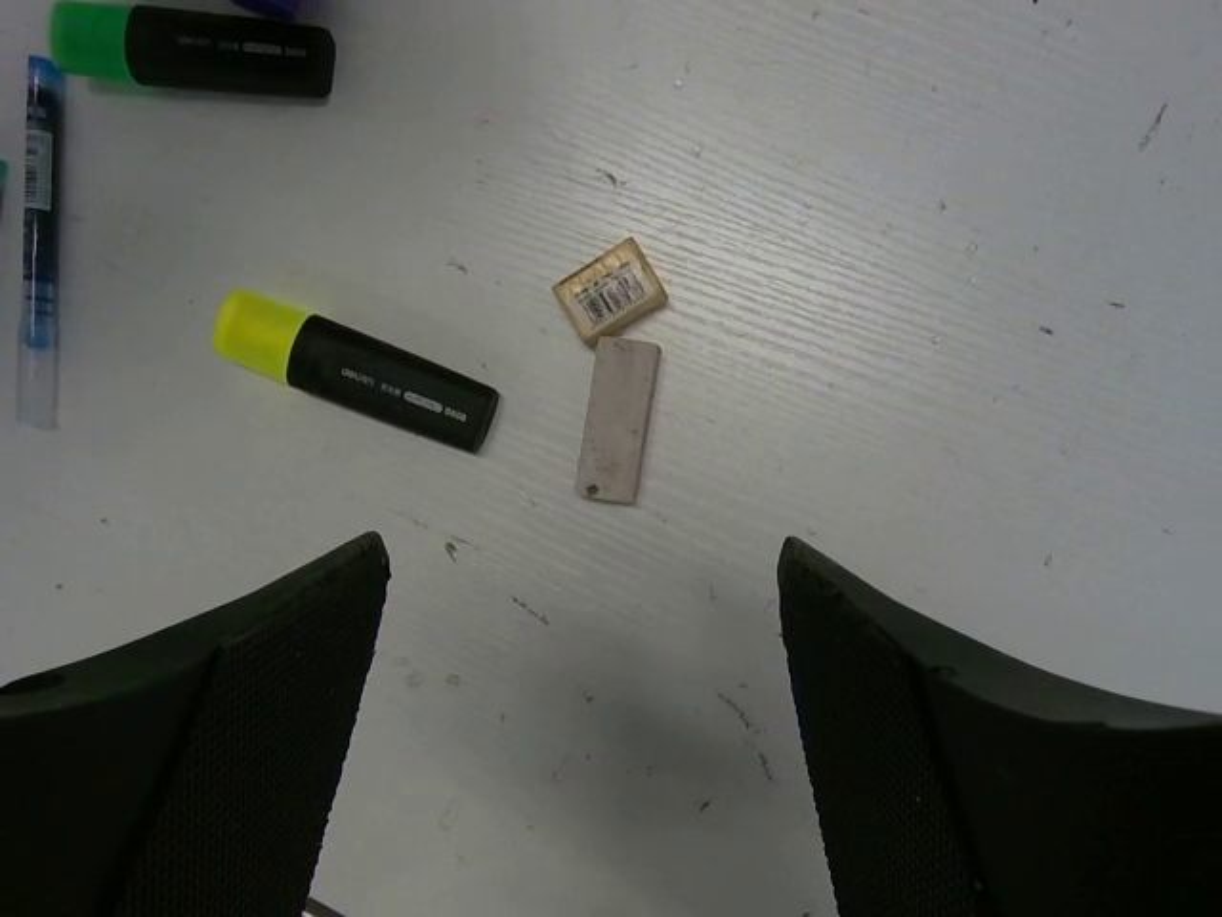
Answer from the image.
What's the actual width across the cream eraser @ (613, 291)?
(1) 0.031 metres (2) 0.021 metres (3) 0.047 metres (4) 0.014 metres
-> (1) 0.031 metres
